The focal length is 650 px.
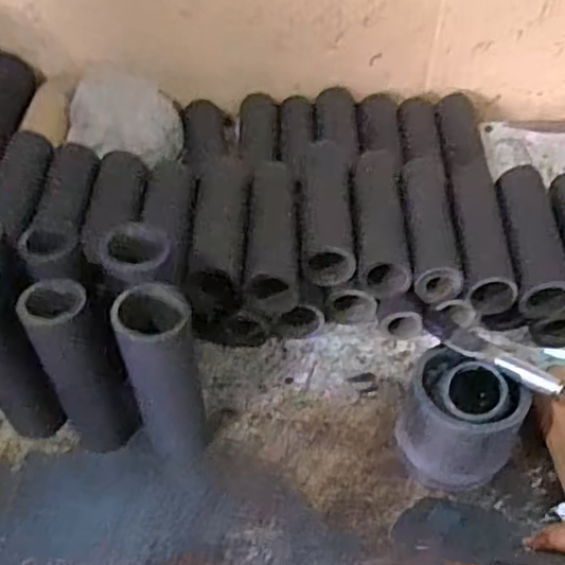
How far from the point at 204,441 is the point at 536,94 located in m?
0.693

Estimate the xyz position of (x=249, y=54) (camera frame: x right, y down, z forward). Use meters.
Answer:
(-0.038, -0.275, 0.928)

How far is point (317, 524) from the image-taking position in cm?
55.0

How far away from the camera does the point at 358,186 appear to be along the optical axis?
2.525 feet

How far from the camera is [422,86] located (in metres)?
0.955

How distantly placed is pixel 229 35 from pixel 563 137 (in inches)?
18.68

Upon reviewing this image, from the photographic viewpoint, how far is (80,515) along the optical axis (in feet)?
1.839

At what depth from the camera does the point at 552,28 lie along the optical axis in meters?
0.911

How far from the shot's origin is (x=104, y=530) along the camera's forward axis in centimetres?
55.0

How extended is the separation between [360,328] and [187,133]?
383 millimetres

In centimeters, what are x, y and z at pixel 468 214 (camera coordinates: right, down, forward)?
(20.2, -6.4, 72.4)

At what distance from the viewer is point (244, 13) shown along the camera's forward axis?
897 mm

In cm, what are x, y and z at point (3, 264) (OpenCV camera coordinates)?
(-21.7, -0.6, 53.8)

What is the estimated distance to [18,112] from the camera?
2.867 ft

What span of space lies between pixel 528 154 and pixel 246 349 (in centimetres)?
50.6

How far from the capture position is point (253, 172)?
791 millimetres
